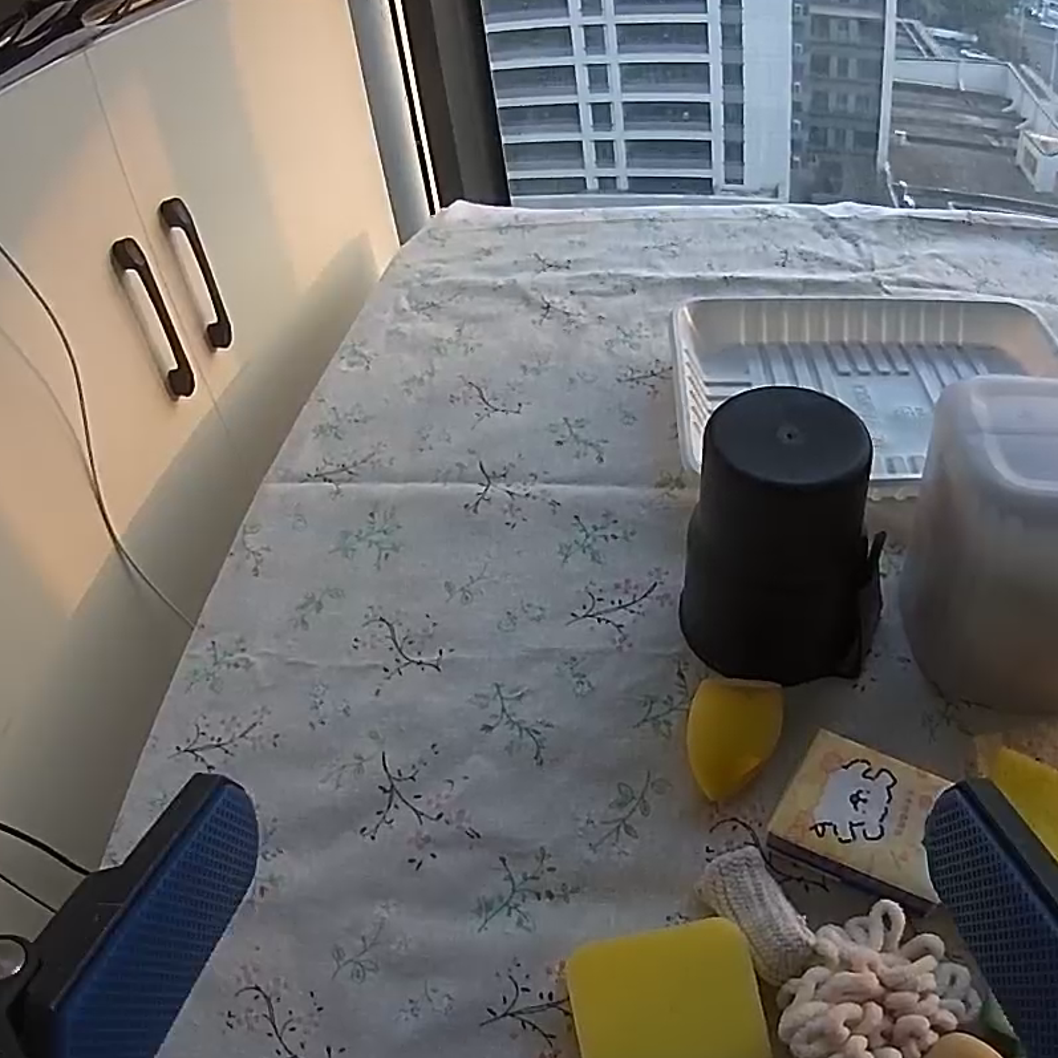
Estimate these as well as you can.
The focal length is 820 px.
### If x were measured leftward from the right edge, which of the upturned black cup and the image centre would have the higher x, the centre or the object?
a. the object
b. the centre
b

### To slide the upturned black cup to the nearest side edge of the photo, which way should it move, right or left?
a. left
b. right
b

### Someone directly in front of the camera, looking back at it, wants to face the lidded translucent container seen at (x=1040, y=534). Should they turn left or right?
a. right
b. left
b

